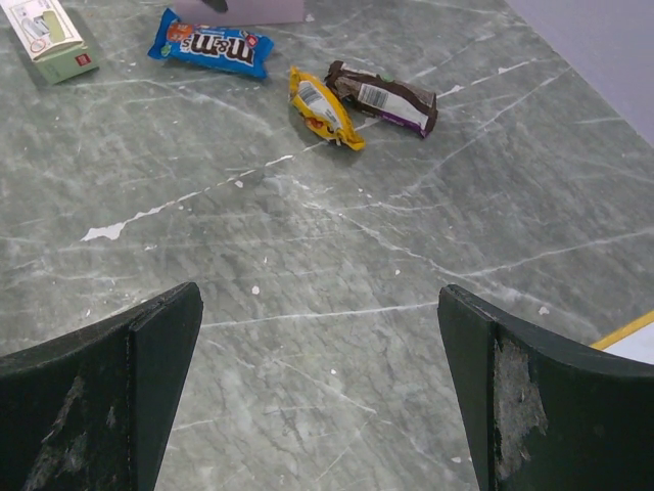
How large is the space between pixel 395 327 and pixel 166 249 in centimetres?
22.0

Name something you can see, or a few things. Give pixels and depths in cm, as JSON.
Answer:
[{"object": "pale beige rectangular box", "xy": [46, 36], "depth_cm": 41.2}]

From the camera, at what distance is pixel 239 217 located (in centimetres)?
38.7

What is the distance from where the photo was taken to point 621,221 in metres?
0.42

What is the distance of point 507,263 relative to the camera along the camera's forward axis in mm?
390

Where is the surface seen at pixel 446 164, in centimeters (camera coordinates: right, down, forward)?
(12.0, -8.4, 43.3)

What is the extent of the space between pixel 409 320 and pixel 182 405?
201mm

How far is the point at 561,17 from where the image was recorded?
50.7 centimetres

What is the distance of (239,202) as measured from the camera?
394 mm

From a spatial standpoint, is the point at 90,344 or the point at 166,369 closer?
the point at 90,344

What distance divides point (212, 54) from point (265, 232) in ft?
0.71

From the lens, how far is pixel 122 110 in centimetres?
42.7

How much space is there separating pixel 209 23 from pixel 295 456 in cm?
48.1

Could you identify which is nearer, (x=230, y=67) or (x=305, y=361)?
(x=305, y=361)

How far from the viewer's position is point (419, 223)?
40.0cm

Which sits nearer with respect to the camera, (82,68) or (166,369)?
(166,369)

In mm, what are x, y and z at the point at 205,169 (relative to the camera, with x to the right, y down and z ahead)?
(-130, -74, 406)

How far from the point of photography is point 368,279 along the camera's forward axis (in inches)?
14.63
